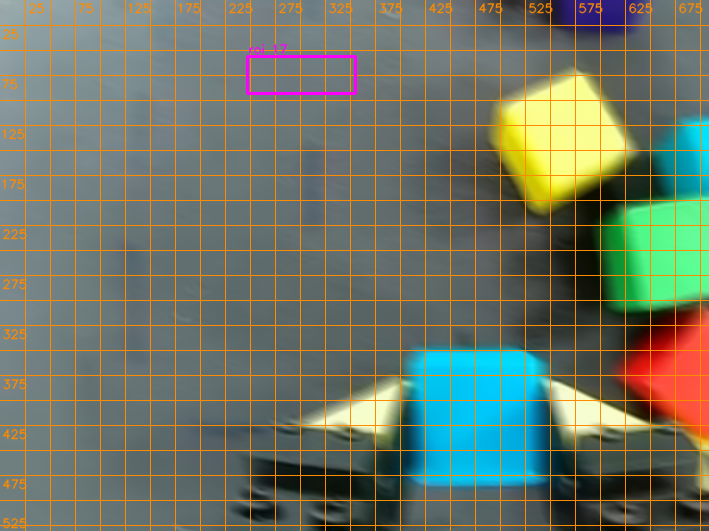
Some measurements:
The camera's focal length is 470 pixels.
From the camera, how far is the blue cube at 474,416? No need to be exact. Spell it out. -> ten centimetres
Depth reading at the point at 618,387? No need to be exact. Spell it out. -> fourteen centimetres
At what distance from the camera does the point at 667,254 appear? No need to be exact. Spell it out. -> eleven centimetres
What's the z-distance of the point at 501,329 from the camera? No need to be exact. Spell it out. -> fifteen centimetres
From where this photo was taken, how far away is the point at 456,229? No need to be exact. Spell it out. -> sixteen centimetres
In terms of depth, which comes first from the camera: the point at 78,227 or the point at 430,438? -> the point at 430,438
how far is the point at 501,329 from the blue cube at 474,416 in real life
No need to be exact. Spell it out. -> five centimetres
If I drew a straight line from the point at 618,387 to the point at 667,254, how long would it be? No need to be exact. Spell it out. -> five centimetres
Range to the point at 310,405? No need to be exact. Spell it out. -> sixteen centimetres
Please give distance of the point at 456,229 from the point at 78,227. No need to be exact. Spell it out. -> seventeen centimetres
